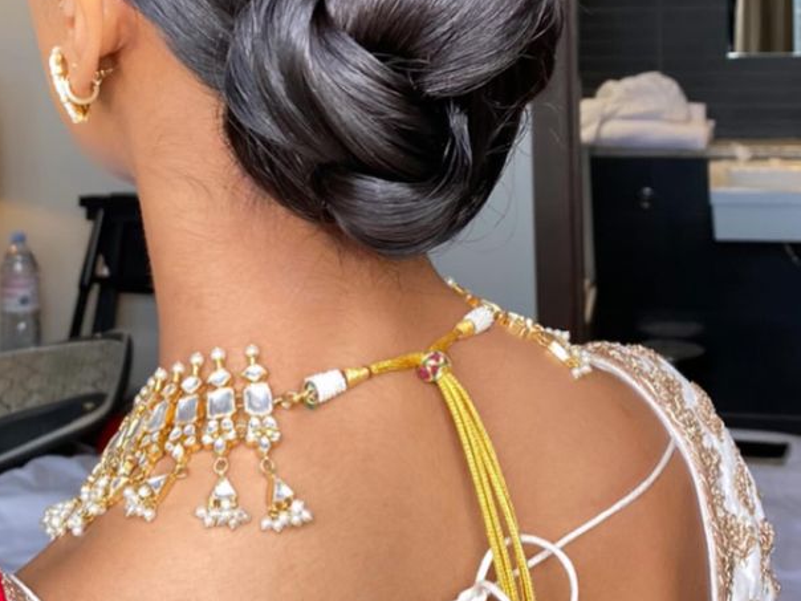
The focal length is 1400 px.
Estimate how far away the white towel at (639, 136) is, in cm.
403.1
